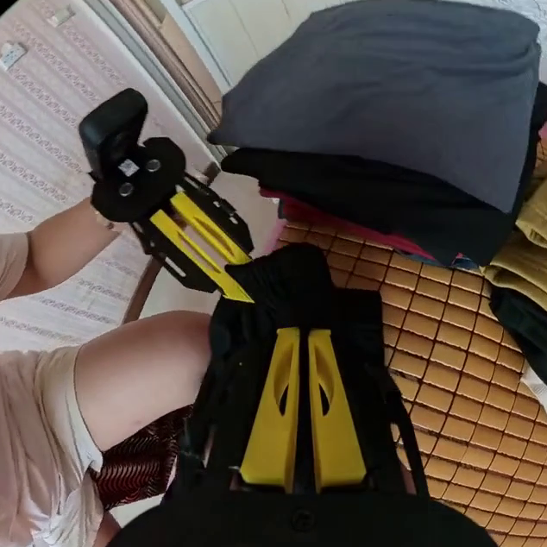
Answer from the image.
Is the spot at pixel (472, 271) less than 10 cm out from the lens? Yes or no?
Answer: no
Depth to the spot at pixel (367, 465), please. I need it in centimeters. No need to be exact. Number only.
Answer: 5
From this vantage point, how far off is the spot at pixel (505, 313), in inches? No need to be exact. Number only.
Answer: 7
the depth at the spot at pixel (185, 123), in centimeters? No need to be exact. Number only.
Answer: 118
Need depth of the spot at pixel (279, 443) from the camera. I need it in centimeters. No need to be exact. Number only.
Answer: 6
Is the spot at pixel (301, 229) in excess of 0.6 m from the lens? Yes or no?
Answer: no
